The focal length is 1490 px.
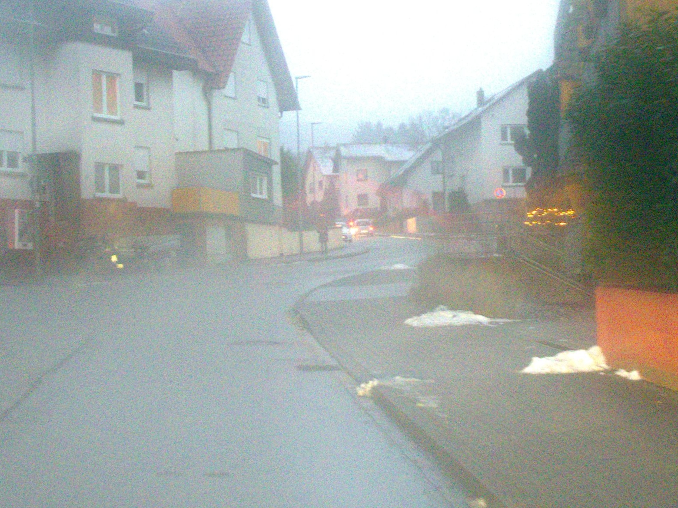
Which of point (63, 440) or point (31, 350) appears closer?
point (63, 440)

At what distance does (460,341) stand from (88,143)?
32.2 metres

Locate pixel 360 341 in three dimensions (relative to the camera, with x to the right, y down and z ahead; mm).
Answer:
(290, 1191, 20263)

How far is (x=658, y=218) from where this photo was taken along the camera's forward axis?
12726mm

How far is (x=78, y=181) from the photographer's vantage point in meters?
49.3

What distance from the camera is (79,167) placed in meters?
49.1

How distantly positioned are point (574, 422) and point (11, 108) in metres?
39.0

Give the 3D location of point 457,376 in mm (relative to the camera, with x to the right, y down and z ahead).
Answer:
(1170, 1196, 14669)

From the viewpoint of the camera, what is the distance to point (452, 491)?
28.7ft

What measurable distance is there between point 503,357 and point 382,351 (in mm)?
2140

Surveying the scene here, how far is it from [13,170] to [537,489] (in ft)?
135

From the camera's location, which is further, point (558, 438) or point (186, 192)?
point (186, 192)

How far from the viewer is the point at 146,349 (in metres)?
19.3

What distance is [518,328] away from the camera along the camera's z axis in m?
20.9

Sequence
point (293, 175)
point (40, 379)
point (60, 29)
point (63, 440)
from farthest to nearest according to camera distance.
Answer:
point (293, 175) → point (60, 29) → point (40, 379) → point (63, 440)

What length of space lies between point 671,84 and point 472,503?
4.64 meters

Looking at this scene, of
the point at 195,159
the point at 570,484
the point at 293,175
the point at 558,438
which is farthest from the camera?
the point at 293,175

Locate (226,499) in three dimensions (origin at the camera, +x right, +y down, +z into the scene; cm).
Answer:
(-63, 138, 838)

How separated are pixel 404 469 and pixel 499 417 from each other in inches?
80.5

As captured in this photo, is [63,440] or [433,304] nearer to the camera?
[63,440]

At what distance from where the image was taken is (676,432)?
396 inches

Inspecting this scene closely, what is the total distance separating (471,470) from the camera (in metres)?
8.97

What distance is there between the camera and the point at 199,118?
65851 millimetres
